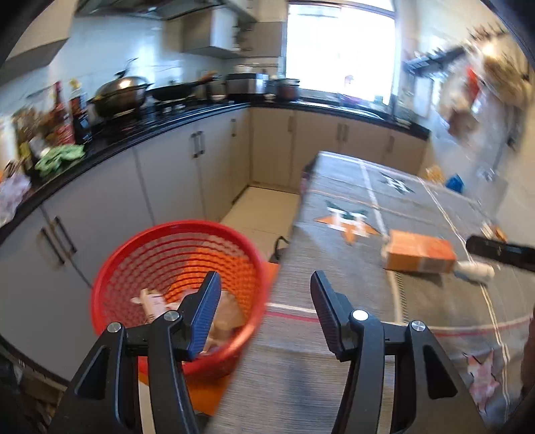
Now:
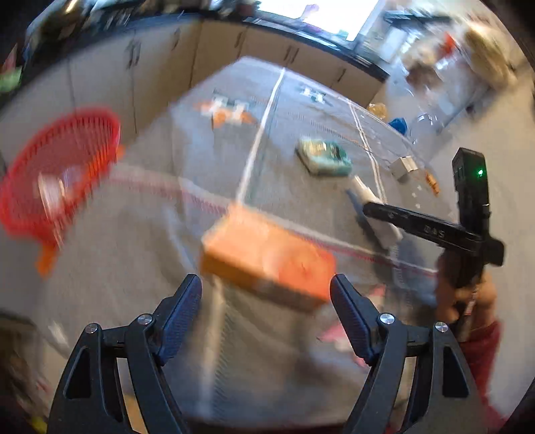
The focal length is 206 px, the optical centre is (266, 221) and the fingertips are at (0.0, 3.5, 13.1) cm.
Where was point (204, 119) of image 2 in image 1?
[337, 237]
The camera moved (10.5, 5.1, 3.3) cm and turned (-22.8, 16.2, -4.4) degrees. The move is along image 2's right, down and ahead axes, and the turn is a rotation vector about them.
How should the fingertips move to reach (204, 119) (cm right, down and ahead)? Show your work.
In image 1: (337, 237)
Lens distortion: too large to triangulate
Estimated depth ~ 24.0 cm
Right of the camera ~ -8.2 cm
Down from the camera ~ -13.7 cm
Offset = (right, down, depth) - fingertips = (-8.2, -13.7, 24.0) - (0.0, 3.5, 13.1) = (-8.2, -17.2, 10.9) cm
Between the fingers? no
